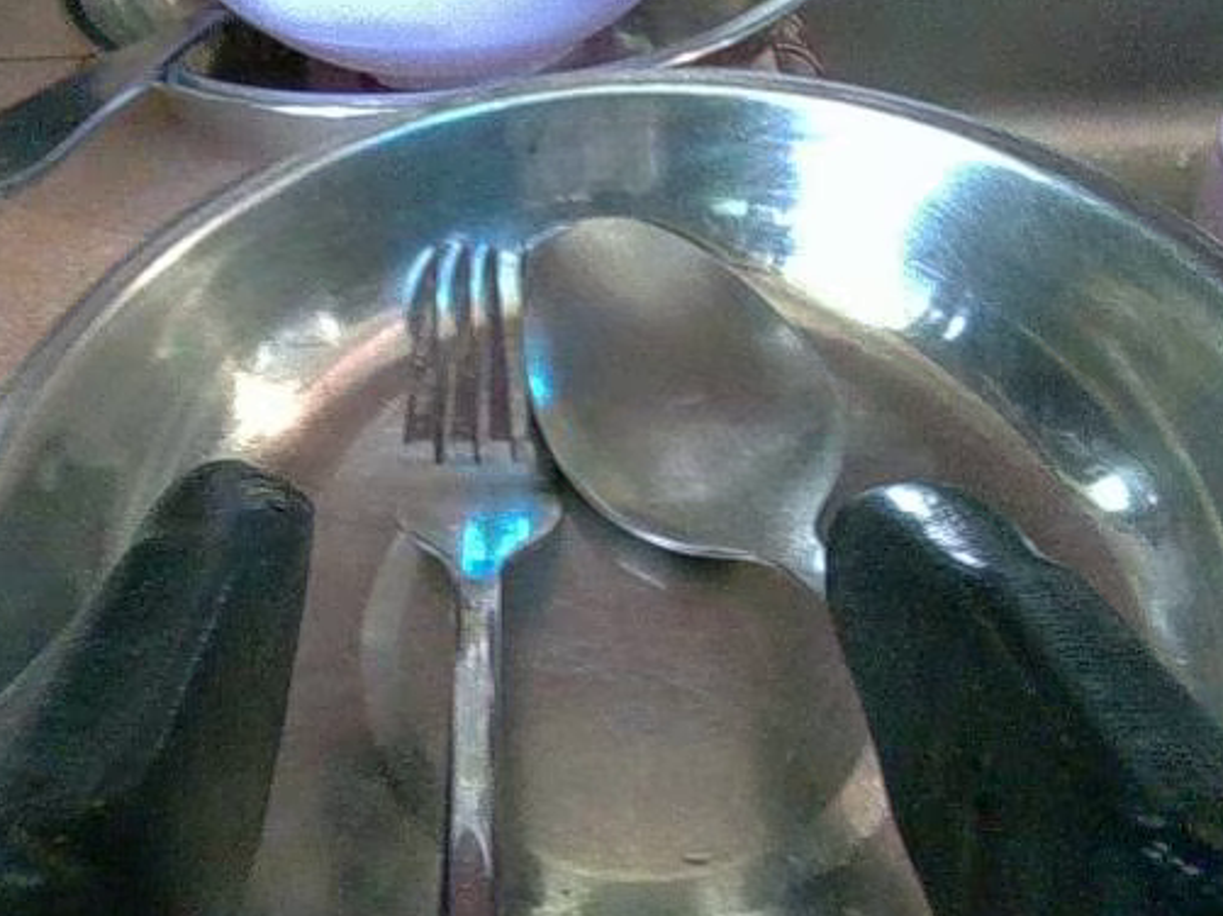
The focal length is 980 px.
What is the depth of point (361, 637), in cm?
13.6
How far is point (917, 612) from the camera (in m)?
0.08
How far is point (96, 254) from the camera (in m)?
0.20
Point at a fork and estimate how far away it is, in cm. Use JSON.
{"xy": [481, 503], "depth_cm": 14.2}
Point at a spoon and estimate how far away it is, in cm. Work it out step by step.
Location: (702, 447)
Opposite edges: (525, 345), (842, 441)
Apparent span = √((842 − 525)² + (441 − 345)²) = 331 px
Physical span ≈ 4.9 cm
Distance = focal length × physical span / apparent span = 980 × 4.9 / 331 = 14.5 cm
